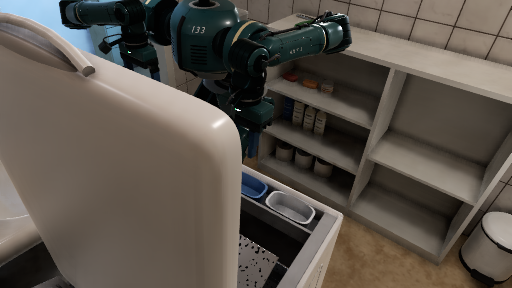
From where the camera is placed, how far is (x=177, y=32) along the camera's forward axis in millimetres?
1050

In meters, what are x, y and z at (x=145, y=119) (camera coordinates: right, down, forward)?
(-0.063, -0.014, 0.184)

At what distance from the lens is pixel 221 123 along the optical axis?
178mm

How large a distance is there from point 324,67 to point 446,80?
694 mm

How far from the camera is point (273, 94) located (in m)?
1.805

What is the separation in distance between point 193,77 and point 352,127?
41.76 inches

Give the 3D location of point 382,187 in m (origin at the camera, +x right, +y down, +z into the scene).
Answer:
(0.738, 0.254, 1.883)

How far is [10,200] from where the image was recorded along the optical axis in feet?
2.845

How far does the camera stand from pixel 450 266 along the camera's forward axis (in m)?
1.567

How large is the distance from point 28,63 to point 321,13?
5.185ft

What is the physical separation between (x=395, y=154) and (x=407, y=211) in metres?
0.421

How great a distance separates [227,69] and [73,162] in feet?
2.633

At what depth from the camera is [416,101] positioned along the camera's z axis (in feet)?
5.007

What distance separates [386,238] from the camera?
5.512 ft

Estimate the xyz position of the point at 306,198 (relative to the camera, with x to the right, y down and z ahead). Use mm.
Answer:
(130, 140, 831)

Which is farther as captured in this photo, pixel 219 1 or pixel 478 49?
pixel 478 49

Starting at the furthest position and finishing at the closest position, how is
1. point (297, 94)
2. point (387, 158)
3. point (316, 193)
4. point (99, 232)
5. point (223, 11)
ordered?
point (316, 193) > point (297, 94) > point (387, 158) > point (223, 11) > point (99, 232)

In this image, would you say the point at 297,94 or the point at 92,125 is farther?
the point at 297,94

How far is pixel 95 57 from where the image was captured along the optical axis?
0.229 meters

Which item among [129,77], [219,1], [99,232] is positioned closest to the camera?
[129,77]

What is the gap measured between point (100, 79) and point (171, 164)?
7.5 centimetres

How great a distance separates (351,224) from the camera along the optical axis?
5.715 feet

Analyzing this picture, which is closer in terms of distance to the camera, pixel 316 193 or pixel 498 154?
pixel 498 154
